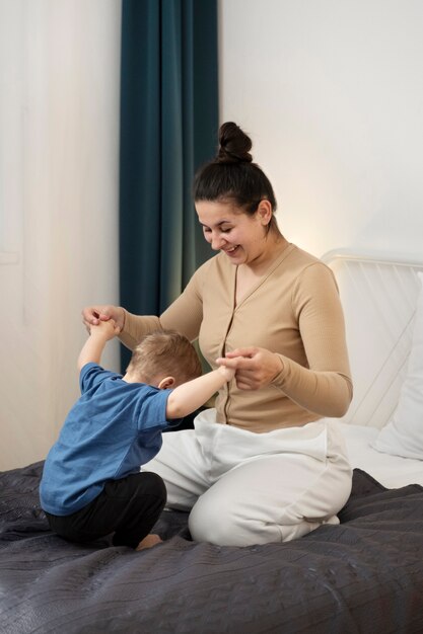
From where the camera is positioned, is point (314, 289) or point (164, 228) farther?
point (164, 228)

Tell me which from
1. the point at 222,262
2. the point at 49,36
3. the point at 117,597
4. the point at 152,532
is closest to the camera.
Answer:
the point at 117,597

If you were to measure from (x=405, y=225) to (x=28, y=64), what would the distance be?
1.34 metres

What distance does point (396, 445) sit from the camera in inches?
104

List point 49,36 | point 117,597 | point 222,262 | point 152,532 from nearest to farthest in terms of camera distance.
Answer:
point 117,597 < point 152,532 < point 222,262 < point 49,36

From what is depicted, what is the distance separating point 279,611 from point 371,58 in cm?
209

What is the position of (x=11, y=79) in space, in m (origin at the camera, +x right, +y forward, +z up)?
(-0.64, 2.88, 0.76)

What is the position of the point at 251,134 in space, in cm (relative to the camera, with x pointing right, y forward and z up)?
(15, 341, 69)

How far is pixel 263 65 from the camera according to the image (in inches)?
133

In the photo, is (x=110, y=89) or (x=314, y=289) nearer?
(x=314, y=289)

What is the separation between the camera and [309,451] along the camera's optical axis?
2002 millimetres

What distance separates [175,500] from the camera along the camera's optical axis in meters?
2.14

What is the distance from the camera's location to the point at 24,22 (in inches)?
114

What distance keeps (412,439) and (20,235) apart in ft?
4.60

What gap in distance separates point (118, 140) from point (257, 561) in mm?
2099

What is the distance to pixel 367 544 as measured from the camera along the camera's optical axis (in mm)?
1773

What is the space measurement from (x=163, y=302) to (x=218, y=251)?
38 centimetres

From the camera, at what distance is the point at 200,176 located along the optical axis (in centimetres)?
217

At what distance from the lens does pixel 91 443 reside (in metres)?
1.76

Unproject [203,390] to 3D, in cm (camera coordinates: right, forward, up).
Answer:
(-2, 169, -14)

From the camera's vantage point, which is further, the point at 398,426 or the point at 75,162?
the point at 75,162

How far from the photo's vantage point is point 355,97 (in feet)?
10.2

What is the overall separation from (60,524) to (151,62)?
6.67ft
